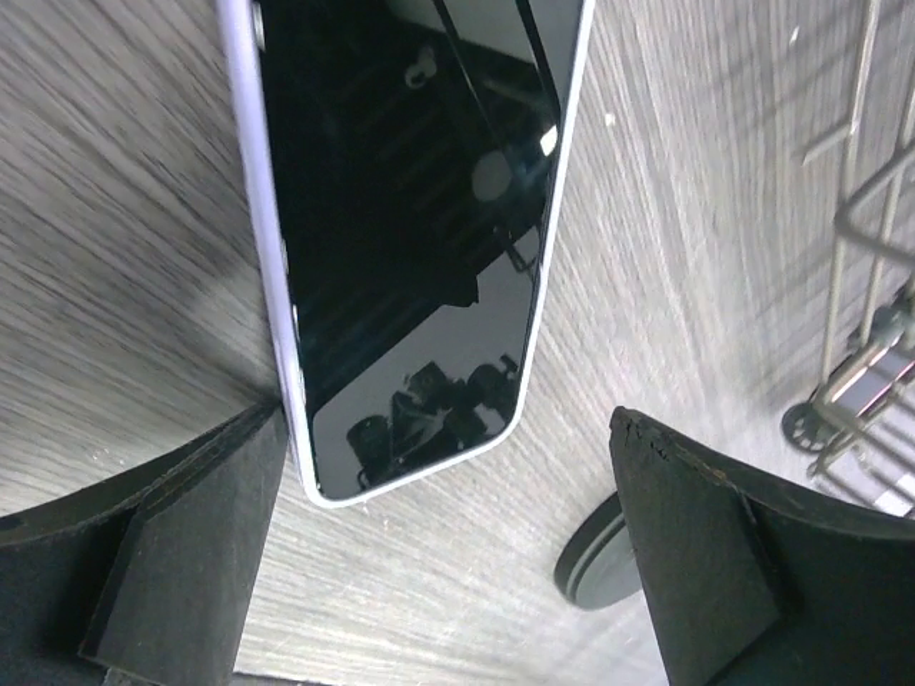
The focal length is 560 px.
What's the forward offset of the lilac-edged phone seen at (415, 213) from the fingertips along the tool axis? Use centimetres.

About 2 cm

